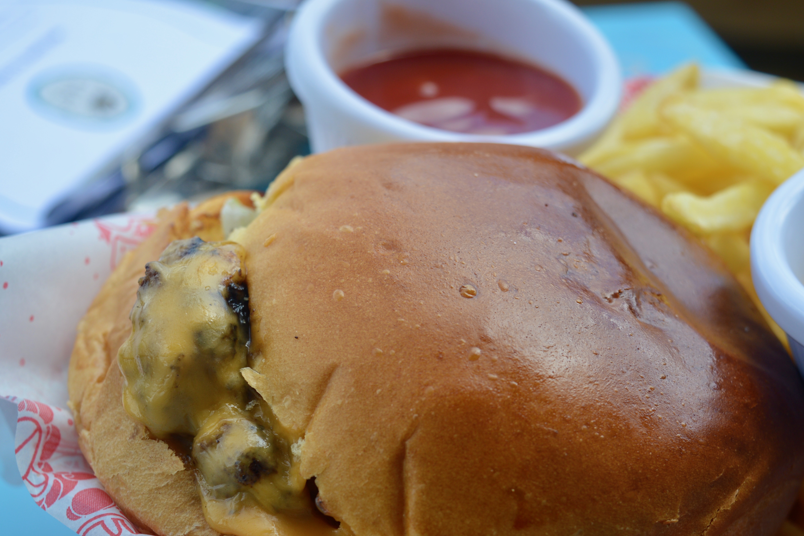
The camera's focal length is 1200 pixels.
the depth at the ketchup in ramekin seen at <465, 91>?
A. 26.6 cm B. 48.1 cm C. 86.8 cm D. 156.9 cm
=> A. 26.6 cm
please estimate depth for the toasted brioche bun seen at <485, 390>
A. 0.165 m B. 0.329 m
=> A. 0.165 m
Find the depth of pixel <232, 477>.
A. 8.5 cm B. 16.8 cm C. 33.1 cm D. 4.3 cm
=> B. 16.8 cm
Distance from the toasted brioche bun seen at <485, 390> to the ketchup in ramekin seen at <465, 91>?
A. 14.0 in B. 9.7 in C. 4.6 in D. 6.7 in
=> C. 4.6 in
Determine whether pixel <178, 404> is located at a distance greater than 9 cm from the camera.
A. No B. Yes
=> B. Yes
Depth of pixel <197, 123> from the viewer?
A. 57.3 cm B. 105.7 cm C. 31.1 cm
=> C. 31.1 cm
